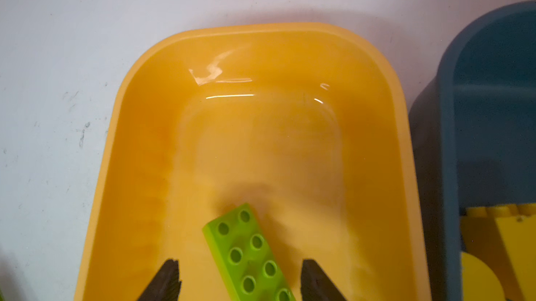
<question>Are both of these false from the camera's view: 'the yellow lego @ (522, 238) is left of the gripper' and 'the gripper is right of the yellow lego @ (522, 238)'?</question>
<answer>Yes.</answer>
<question>In an unaltered print of this photo, which half, left or right, should you tell a friend to check for the yellow lego @ (522, 238)?</question>
<answer>Right.</answer>
